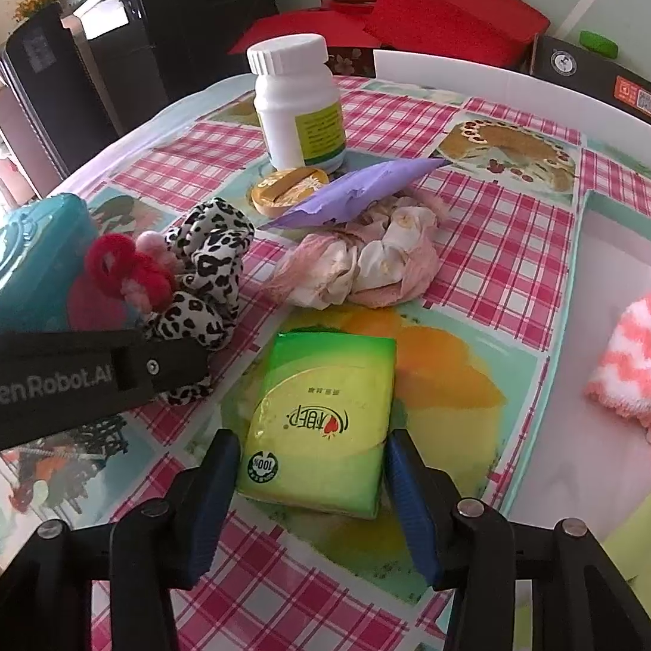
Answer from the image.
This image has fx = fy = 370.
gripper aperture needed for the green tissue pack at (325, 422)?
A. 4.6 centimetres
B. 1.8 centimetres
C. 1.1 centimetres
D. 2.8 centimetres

A

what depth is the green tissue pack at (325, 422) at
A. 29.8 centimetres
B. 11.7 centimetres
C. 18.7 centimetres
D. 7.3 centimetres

B

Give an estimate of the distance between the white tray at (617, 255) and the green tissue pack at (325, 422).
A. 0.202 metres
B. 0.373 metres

A

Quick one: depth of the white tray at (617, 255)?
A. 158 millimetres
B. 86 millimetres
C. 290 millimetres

A

